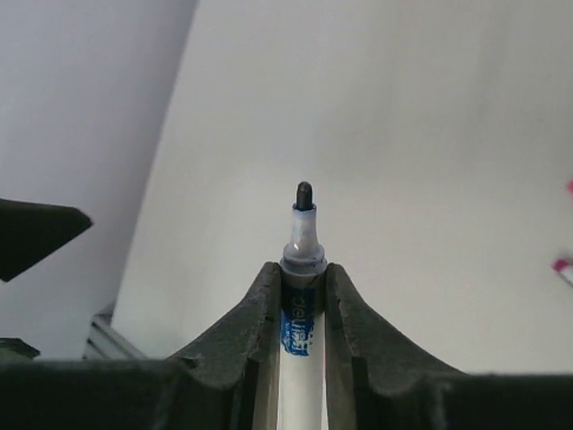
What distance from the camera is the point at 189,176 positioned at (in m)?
0.672

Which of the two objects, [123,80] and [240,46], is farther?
[123,80]

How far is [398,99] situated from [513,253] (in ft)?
0.589

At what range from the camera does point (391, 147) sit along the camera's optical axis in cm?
41.8

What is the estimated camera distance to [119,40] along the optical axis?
0.763m

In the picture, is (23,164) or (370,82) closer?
(370,82)

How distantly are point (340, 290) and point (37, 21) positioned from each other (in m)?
0.744

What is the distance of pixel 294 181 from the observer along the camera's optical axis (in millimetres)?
504

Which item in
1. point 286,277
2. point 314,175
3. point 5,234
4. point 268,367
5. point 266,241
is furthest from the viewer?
point 266,241

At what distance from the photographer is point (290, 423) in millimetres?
171

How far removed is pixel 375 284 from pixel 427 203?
0.273ft

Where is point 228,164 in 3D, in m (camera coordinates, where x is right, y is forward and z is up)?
(-0.074, 0.604, 0.065)

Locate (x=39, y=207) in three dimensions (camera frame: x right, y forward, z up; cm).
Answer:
(-13.4, 25.6, 0.4)

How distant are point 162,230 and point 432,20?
0.471m

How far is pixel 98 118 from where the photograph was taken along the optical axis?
29.95 inches

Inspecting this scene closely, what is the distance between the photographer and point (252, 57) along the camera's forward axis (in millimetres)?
618

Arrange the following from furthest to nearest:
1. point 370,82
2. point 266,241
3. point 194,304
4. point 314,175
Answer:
point 194,304
point 266,241
point 314,175
point 370,82

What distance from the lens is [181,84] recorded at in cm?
75.2

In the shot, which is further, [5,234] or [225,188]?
[225,188]

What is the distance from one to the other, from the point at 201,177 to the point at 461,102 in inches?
14.95

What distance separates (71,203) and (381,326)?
0.756 meters

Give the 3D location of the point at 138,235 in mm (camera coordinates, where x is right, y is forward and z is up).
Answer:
(-235, 749, -33)

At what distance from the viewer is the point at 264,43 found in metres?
0.606
